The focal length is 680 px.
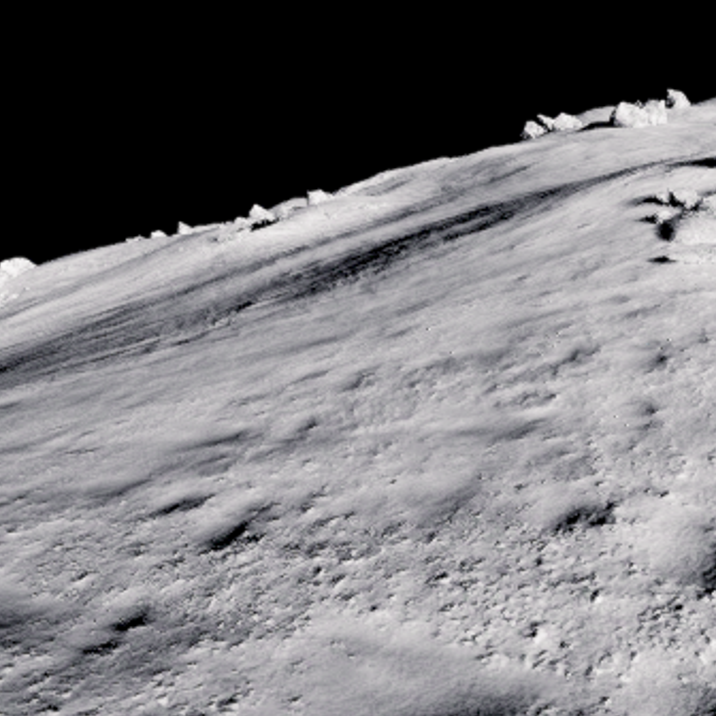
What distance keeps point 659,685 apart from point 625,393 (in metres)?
4.42

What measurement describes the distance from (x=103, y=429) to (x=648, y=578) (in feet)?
27.4

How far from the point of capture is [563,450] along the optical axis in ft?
25.6

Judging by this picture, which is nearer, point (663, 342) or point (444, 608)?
point (444, 608)

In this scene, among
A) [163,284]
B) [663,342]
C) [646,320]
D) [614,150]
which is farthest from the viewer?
[614,150]

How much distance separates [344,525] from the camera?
708 centimetres

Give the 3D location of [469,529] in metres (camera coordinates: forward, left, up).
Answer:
(6.66, -0.93, -1.46)

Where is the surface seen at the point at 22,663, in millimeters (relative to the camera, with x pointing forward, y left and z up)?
(5502, 2651, -2354)

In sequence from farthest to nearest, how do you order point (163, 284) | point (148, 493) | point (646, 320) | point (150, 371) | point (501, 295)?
point (163, 284) > point (150, 371) > point (501, 295) > point (646, 320) > point (148, 493)

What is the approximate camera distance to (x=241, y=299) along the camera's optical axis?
81.3 feet

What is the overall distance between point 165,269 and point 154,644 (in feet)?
139

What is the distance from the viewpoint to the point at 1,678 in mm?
5324

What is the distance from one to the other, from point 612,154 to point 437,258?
34645 millimetres

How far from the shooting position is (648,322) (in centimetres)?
1083

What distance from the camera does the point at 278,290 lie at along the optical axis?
22.9 m

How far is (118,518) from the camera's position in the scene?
7841 millimetres

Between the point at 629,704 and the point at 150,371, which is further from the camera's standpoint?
the point at 150,371

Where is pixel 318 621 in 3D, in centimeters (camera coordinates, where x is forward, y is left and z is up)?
(578, 36, -199)

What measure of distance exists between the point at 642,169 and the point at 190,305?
700 inches

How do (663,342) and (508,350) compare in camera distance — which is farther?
(508,350)

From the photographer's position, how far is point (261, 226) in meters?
52.4

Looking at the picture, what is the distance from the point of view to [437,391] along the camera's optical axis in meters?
10.0

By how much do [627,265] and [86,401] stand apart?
10.9 metres
